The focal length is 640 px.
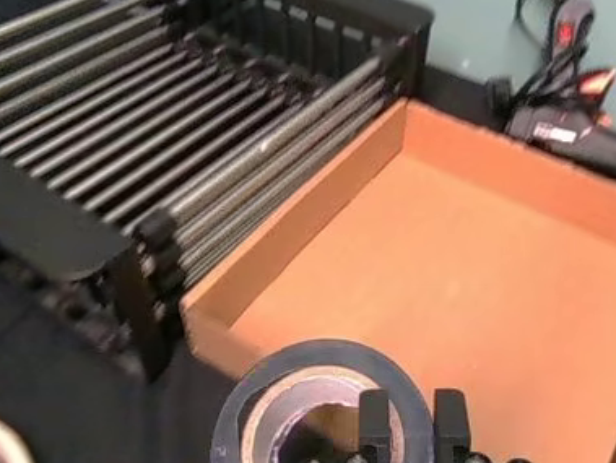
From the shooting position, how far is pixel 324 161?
371 mm

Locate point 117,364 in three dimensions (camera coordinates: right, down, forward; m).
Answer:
(-0.089, 0.063, 0.319)

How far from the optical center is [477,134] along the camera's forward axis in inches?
15.03

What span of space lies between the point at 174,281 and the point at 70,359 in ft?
0.230

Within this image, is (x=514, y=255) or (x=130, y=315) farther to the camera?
(x=514, y=255)

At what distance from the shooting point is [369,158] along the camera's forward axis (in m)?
0.391

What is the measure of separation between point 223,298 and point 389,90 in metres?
0.169

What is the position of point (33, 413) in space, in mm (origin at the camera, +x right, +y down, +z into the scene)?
(-121, 81, 303)

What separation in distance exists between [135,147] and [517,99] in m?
0.248

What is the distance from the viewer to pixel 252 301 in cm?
34.0

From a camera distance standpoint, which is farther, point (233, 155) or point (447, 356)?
point (233, 155)

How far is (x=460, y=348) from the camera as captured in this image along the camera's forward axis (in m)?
0.316

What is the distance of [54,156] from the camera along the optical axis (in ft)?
1.362

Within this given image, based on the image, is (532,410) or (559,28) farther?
(559,28)

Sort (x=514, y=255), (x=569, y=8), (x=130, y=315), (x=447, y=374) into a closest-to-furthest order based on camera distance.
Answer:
(x=130, y=315) → (x=447, y=374) → (x=514, y=255) → (x=569, y=8)

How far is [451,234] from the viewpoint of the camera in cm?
37.2

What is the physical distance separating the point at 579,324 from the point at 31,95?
0.364 meters

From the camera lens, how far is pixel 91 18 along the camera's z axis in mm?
441

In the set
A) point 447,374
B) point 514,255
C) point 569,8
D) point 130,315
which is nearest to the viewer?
point 130,315

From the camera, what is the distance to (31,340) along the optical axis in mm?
331

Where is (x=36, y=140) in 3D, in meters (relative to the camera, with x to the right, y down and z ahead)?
(-0.171, -0.058, 0.429)

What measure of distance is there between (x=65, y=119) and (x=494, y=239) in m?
0.289

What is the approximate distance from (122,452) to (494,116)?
32.9 cm
